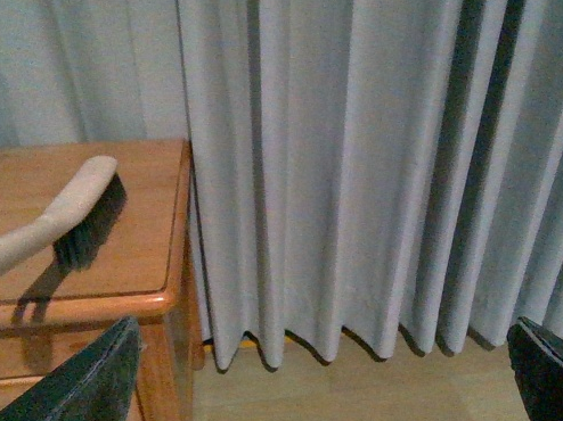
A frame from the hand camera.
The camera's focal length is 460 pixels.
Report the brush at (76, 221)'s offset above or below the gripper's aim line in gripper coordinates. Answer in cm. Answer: Down 13.1 centimeters
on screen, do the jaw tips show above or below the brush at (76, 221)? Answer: Below
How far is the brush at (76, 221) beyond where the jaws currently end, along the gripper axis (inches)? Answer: 11.4 inches
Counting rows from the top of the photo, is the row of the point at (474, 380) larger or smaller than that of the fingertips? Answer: Larger
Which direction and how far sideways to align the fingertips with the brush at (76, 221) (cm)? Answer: Left 20.0 centimeters
